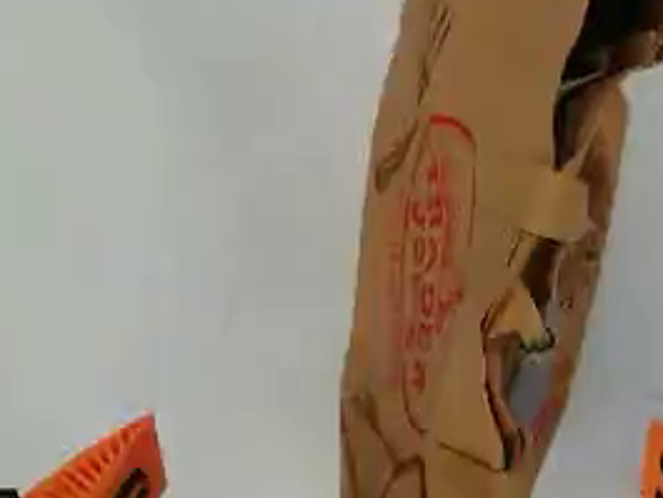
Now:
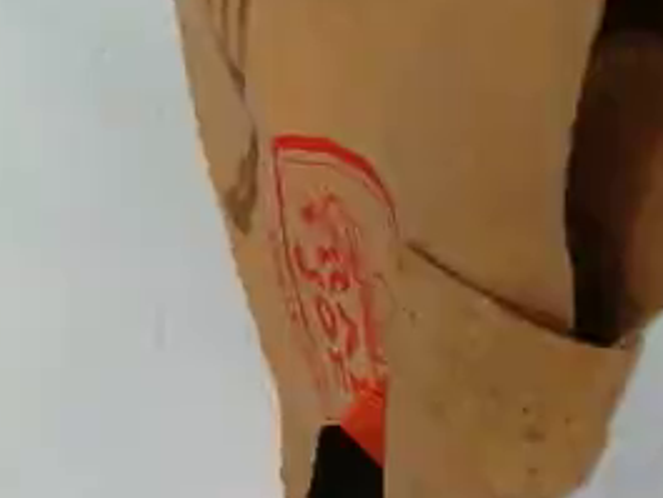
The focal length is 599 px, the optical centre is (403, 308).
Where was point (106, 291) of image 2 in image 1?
[196, 261]
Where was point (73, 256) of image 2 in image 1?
[173, 231]
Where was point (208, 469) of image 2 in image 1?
[266, 415]
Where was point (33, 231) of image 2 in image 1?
[143, 210]
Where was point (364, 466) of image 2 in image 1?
moved
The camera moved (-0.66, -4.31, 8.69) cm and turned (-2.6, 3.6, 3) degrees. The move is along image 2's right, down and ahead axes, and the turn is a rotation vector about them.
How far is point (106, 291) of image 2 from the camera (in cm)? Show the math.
Same point in image 1: (196, 261)
Lens distortion: small
Without the rotation = (196, 261) rotated by (2.6, -3.6, -3) degrees = (149, 244)
Disparity in y = 244 - 291 = -47 px
Pixels from centre = 244 - 308 = -64 px
Depth = (focal length * move down - pixels from centre * move ahead) / disparity = (599 * (-4.31) - (-64) * 8.69) / (-47) = (-2581.69 - (-556.16)) / (-47) = -2025.53 / (-47) = 43.1 cm
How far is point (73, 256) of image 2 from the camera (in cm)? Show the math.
Same point in image 1: (173, 231)
Lens distortion: small
Without the rotation = (173, 231) rotated by (2.6, -3.6, -3) degrees = (122, 214)
Disparity in x = 122 - 73 = 49 px
Pixels from centre = 122 - 403 = -281 px
Depth = (focal length * move right - pixels from centre * move ahead) / disparity = (599 * (-0.66) - (-281) * 8.69) / 49 = (-395.34 - (-2441.89)) / 49 = 2046.55 / 49 = 41.8 cm
